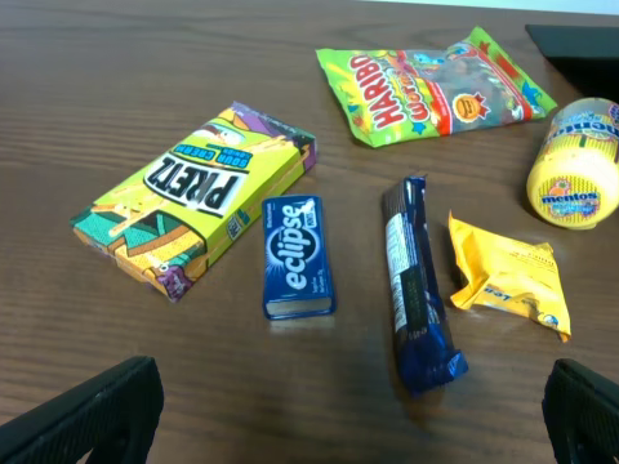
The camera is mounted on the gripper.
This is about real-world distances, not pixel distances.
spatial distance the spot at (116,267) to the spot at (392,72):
27.3 cm
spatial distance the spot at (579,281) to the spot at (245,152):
23.4 cm
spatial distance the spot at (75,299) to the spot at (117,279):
2.5 cm
